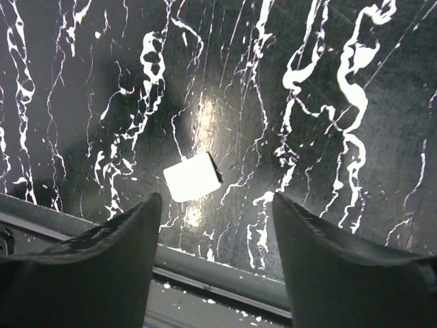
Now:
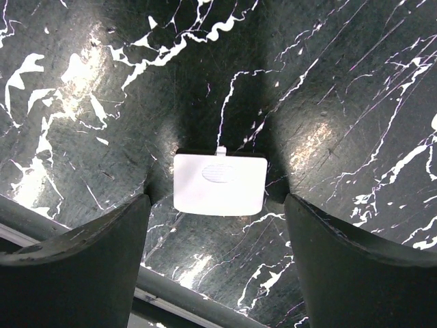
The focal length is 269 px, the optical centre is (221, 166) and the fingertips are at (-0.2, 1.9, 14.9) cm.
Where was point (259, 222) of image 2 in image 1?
[227, 194]
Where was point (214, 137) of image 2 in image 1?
[177, 153]
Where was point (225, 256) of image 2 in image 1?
[222, 227]
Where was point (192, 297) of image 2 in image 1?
[231, 277]
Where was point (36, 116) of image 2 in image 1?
[107, 179]
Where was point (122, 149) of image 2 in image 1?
[143, 179]
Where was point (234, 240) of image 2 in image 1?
[220, 213]
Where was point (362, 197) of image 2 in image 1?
[279, 149]
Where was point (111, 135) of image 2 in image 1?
[136, 174]
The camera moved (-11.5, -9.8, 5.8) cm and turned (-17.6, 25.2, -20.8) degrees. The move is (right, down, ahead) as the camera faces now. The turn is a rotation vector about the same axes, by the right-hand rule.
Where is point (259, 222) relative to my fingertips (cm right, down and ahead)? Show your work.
Match in image 1: (227, 194)
Lens distortion: small
Corrected for the turn = (227, 194) rotated by (17.6, -25.2, 20.8) degrees = (107, 86)
Disparity in x = 107 - 259 = -152 px
Pixels from centre = 107 - 221 = -114 px
Depth = (focal length · move right - pixels from centre · move ahead) / disparity = (269 · (-11.5) - (-114) · 5.8) / (-152) = (-3093.5 - (-661.2)) / (-152) = -2432.3 / (-152) = 16.0 cm
Right of the camera = (x - centre x) · depth / focal length = (259 - 221) · 16.0 / 269 = 2.3 cm
Down from the camera = (y - centre y) · depth / focal length = (222 - 166) · 16.0 / 269 = 3.3 cm
From the fingertips = (right, down, depth) - fingertips = (2.3, 3.3, 16.0) - (-0.2, 1.9, 14.9) = (2.5, 1.4, 1.1) cm
Between the fingers? maybe
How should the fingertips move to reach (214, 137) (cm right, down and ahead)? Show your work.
Match in image 1: (177, 153)
Lens distortion: small
Corrected for the turn = (177, 153) rotated by (17.6, -25.2, 20.8) degrees = (56, 10)
Disparity in x = 56 - 214 = -158 px
Pixels from centre = 56 - 221 = -165 px
Depth = (focal length · move right - pixels from centre · move ahead) / disparity = (269 · (-11.5) - (-165) · 5.8) / (-158) = (-3093.5 - (-957)) / (-158) = -2136.5 / (-158) = 13.5 cm
Right of the camera = (x - centre x) · depth / focal length = (214 - 221) · 13.5 / 269 = -0.4 cm
Down from the camera = (y - centre y) · depth / focal length = (137 - 166) · 13.5 / 269 = -1.5 cm
From the fingertips = (right, down, depth) - fingertips = (-0.4, -1.5, 13.5) - (-0.2, 1.9, 14.9) = (-0.2, -3.4, -1.4) cm
Between the fingers? no
